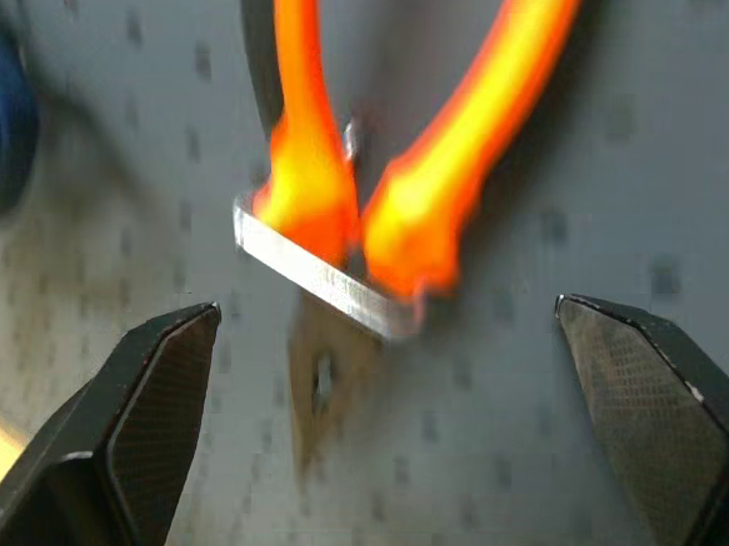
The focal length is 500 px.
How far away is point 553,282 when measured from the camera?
11.0 centimetres

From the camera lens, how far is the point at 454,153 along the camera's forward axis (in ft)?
0.297

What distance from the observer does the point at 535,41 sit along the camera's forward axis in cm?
8.3

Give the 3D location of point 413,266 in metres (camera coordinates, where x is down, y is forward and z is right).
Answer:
(-0.001, 0.101, 0.010)

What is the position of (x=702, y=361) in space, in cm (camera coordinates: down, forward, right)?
(1.3, 7.3, 4.9)

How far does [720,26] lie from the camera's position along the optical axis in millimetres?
84

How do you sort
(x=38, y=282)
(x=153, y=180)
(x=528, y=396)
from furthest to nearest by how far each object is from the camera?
1. (x=38, y=282)
2. (x=153, y=180)
3. (x=528, y=396)

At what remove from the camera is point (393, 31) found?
0.099m

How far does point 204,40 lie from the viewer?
0.386 ft

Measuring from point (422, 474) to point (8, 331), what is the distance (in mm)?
207

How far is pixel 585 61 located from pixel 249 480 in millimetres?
180

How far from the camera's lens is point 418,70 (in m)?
0.100

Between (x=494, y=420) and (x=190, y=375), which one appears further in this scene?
(x=494, y=420)

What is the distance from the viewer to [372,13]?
3.90 inches

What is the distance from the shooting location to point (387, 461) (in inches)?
5.98

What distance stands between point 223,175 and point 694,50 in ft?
0.350

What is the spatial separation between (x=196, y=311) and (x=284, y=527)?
0.474 ft

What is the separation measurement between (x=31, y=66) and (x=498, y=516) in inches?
7.58

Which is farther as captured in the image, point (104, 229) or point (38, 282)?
point (38, 282)

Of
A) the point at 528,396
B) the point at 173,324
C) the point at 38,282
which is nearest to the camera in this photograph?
the point at 173,324

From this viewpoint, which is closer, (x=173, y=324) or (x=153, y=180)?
(x=173, y=324)

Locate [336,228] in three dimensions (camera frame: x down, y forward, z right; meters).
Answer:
(-0.010, 0.109, -0.006)

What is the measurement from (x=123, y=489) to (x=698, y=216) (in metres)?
0.108
